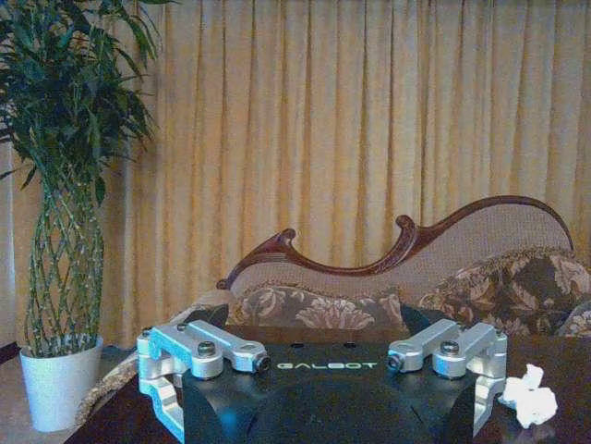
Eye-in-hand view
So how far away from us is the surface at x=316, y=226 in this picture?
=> 228.1 centimetres
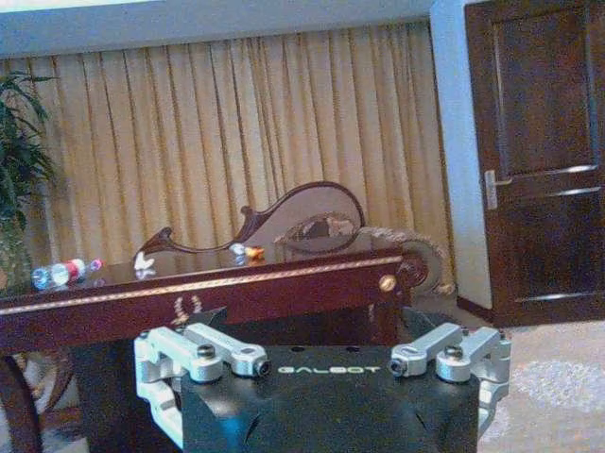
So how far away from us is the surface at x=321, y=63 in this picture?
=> 310.3 centimetres
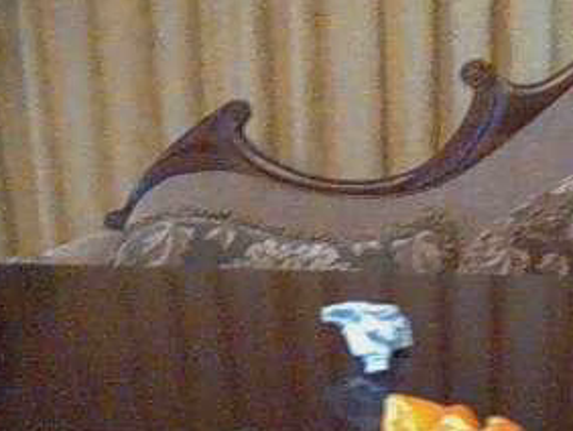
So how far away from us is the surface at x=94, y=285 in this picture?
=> 62.4 centimetres
